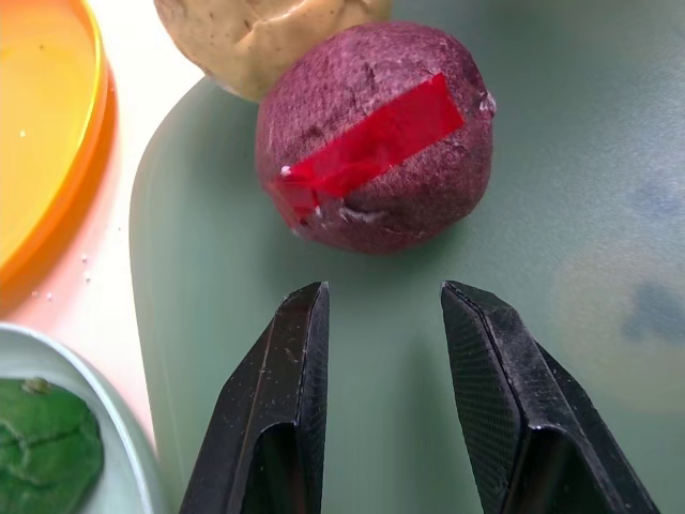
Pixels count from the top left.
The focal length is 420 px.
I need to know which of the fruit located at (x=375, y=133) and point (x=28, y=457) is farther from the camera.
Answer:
Point (x=28, y=457).
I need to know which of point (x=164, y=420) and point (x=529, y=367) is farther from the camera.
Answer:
Point (x=164, y=420).
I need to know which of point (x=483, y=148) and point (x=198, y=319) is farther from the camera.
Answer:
Point (x=198, y=319).
